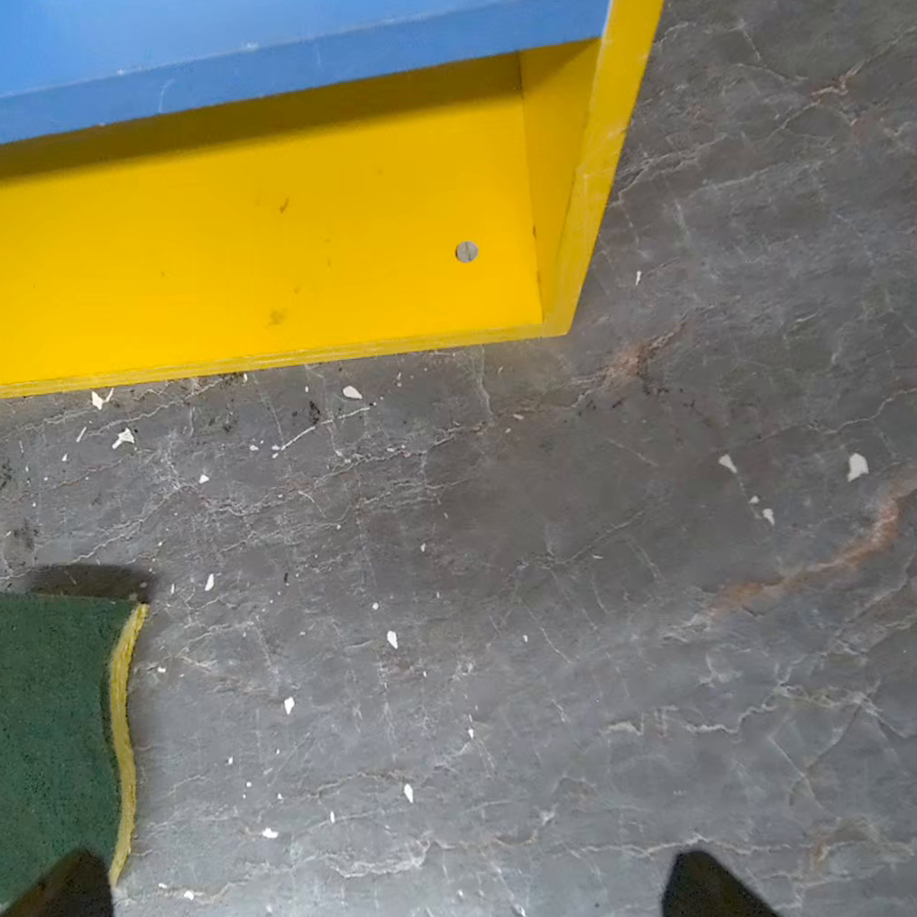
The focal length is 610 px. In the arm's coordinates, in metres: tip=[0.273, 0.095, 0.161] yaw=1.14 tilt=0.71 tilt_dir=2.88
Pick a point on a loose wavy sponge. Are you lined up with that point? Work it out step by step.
Loose wavy sponge: pixel (36, 738)
Spot straight below the gripper: (439, 756)
Gap right in the image ≈ -0.158 m
Gap up in the image ≈ 0.008 m
Image right, in the arm's axes = (cos(yaw), sin(yaw)) = (cos(1.14), sin(1.14)) = (0.418, 0.909)
Image up, in the arm's axes = (-sin(yaw), cos(yaw)) = (-0.909, 0.418)
Move = gap right · image right + gap up · image up = -0.158 · (0.418, 0.909) + 0.008 · (-0.909, 0.418) = (-0.073, -0.140) m
Target = tip + move = (0.273, 0.095) + (-0.073, -0.140) = (0.200, -0.045) m
Length of the move = √((-0.073)² + (-0.140)²) = 0.158 m
Lined up (within 0.02 m)? 0.158 ≥ 0.02, so no
